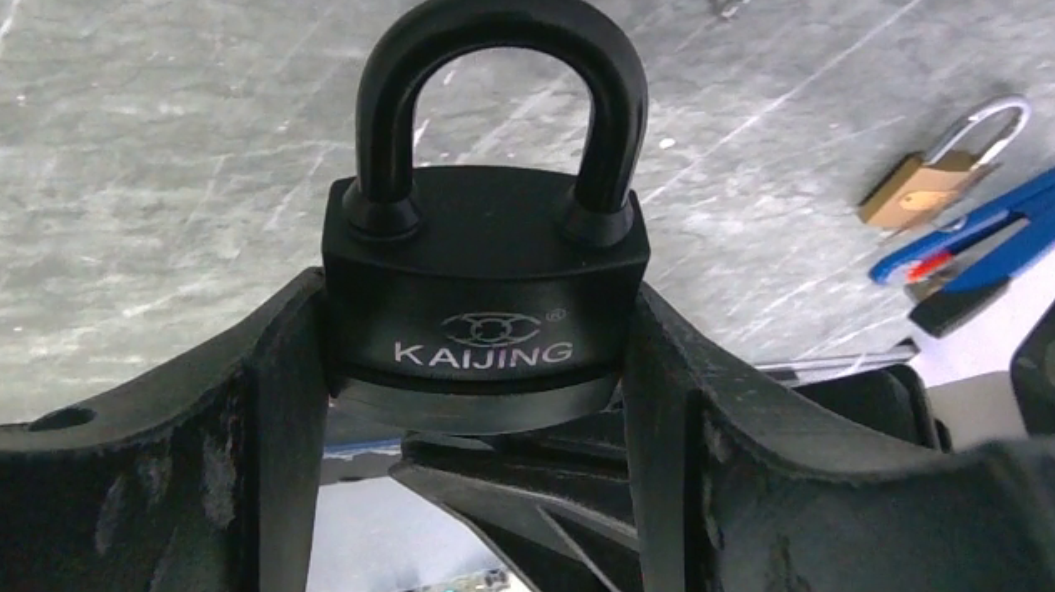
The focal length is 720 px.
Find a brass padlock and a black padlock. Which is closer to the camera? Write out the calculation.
Brass padlock: at (937, 174), depth ≈ 41.0 cm
Black padlock: at (484, 259), depth ≈ 11.4 cm
Depths: 11.4 < 41.0
Answer: black padlock
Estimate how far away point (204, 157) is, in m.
0.25
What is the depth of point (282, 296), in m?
0.12
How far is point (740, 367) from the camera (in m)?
0.10
